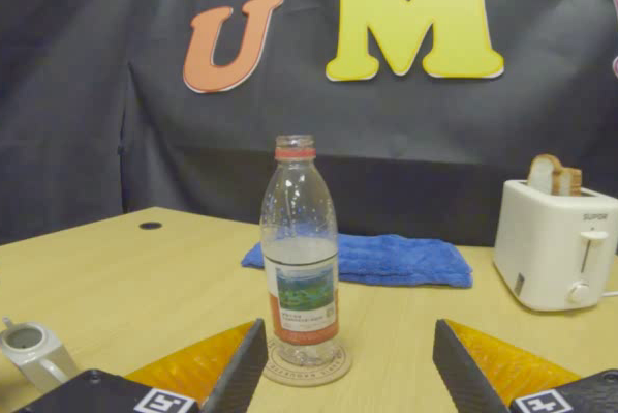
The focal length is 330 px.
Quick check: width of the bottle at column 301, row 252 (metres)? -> 0.057
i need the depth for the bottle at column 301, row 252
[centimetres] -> 23.8
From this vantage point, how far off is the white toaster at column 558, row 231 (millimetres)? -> 311
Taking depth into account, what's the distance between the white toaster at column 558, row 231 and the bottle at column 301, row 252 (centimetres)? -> 27.5
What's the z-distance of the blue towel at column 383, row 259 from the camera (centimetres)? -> 50.0
